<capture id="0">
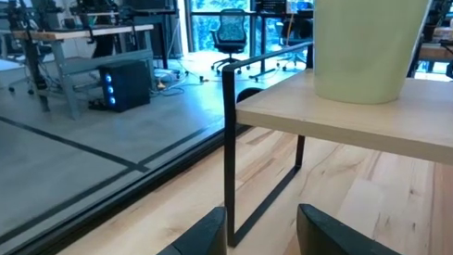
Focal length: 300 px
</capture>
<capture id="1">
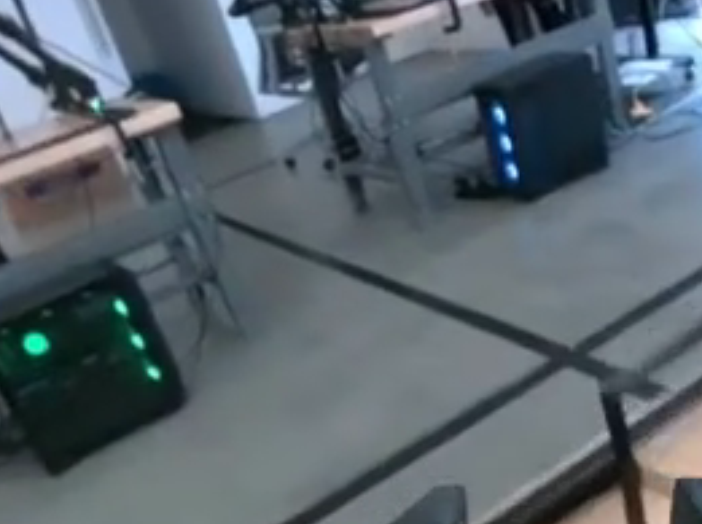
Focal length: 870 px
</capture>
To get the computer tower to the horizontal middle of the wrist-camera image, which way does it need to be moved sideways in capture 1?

Left

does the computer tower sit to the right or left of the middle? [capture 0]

Left

